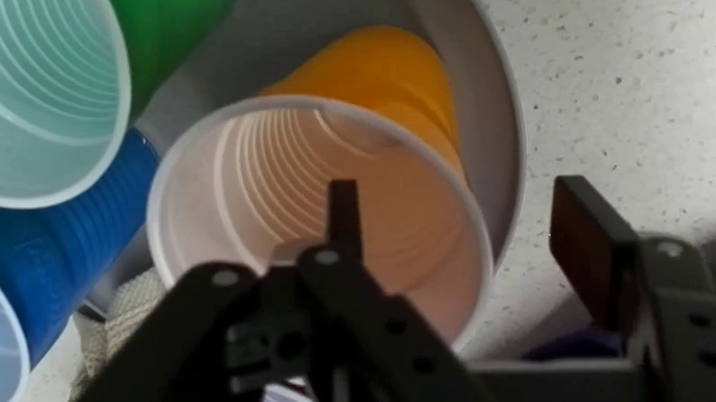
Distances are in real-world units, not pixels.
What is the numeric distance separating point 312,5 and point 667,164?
0.155 metres

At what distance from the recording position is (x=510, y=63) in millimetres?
259

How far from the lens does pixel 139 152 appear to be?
0.999 ft

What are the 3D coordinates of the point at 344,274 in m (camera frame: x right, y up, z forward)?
(-0.002, -0.012, 0.111)

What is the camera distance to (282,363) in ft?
0.376

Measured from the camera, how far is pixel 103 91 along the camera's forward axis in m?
0.229

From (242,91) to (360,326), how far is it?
0.210 metres

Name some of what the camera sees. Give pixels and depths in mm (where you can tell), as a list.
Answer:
- blue cup (32, 246): 227 mm
- orange cup (384, 73)

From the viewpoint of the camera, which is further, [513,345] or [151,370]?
[513,345]

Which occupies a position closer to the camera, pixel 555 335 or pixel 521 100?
pixel 521 100

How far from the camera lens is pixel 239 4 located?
0.268 meters

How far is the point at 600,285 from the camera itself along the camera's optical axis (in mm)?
136

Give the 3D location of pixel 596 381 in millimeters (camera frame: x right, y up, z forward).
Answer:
(33, -25, 94)

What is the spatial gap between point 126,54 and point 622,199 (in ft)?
0.682

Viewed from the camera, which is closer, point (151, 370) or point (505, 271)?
point (151, 370)

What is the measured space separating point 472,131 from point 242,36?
0.343 ft

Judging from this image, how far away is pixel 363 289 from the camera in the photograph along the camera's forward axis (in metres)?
0.107

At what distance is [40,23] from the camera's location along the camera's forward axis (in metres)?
0.226
